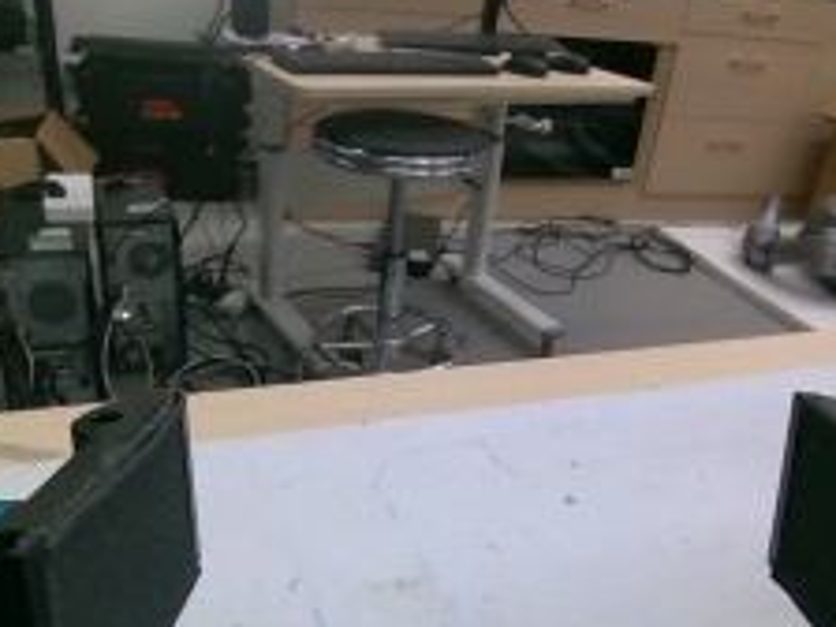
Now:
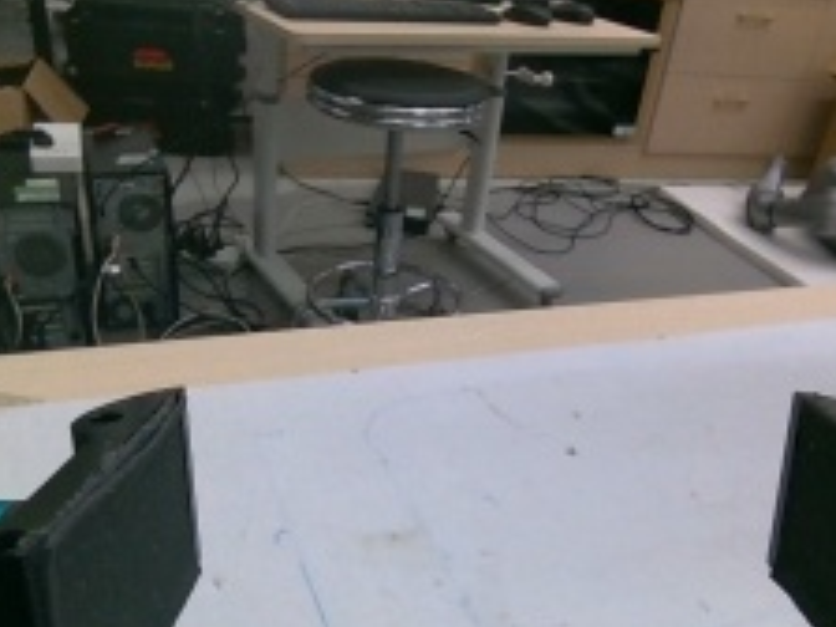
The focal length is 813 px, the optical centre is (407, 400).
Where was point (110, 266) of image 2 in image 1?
[120, 312]
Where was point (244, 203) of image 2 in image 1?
[250, 248]
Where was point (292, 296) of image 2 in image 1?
[298, 340]
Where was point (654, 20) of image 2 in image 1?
[649, 68]
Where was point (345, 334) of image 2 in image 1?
[352, 386]
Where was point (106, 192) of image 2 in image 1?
[117, 240]
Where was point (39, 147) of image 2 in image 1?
[52, 198]
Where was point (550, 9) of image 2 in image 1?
[547, 60]
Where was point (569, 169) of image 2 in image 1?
[569, 211]
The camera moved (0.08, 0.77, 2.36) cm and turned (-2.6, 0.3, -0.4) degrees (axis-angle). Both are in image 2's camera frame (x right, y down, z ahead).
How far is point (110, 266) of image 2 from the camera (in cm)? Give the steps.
In image 1: (120, 312)
Lens distortion: small
Corrected for the turn = (120, 312) rotated by (2.6, -0.3, 0.4) degrees = (114, 272)
Disparity in y = 272 - 266 = 6 px, too small to triangulate
Estimated depth: about 159.1 cm
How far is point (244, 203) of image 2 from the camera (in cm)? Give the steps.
In image 1: (250, 248)
Lens distortion: small
Corrected for the turn = (250, 248) rotated by (2.6, -0.3, 0.4) degrees = (245, 208)
Disparity in y = 208 - 203 = 5 px, too small to triangulate
Estimated depth: about 256.1 cm
